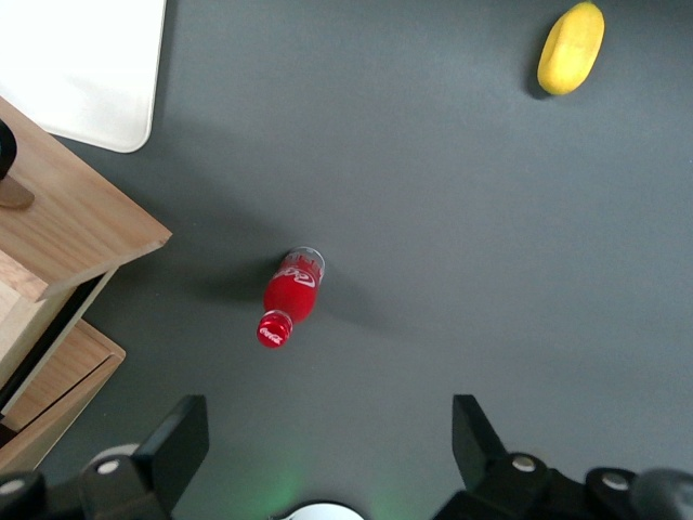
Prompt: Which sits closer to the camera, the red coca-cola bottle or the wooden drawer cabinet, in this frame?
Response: The wooden drawer cabinet.

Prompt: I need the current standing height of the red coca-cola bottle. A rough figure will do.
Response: 0.19 m.

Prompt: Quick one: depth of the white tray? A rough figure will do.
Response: 0.47 m.

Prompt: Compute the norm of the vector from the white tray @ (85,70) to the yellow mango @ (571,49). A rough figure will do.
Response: 0.53 m.

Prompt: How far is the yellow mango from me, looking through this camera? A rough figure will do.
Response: 0.42 m.

